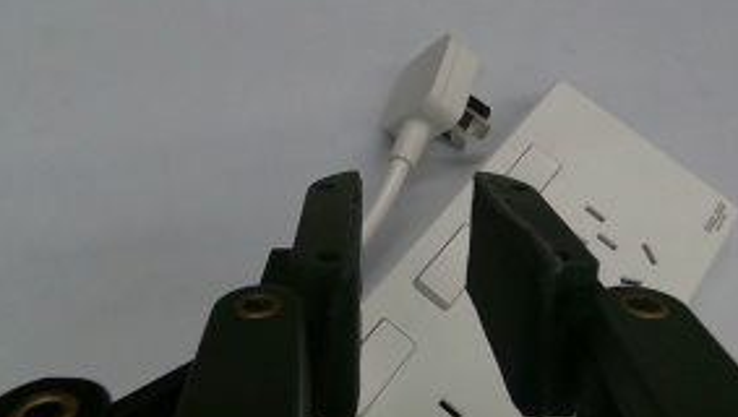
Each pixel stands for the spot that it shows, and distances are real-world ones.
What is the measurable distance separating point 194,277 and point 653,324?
16.5 centimetres

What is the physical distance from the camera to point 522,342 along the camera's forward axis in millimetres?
84

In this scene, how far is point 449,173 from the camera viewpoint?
0.230 meters

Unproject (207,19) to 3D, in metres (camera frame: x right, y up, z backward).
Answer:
(-0.070, 0.082, -0.247)

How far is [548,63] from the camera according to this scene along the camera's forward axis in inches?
10.16

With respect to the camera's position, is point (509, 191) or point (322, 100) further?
point (322, 100)

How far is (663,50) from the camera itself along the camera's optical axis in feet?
0.882

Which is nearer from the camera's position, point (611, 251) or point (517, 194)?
point (517, 194)

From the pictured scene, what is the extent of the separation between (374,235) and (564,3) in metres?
0.155

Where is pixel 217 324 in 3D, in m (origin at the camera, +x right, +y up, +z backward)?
(-0.019, -0.015, -0.072)

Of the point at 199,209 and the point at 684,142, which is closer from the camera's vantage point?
the point at 199,209

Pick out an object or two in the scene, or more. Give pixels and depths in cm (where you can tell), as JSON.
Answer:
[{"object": "cable", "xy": [392, 186]}, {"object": "power strip", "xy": [593, 228], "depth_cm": 19.9}]

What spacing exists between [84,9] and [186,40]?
46mm

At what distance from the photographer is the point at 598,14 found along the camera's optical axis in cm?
27.3

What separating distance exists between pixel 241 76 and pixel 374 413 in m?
0.147

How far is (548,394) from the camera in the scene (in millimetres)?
82

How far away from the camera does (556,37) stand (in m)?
0.265

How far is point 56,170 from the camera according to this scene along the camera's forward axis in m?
0.213
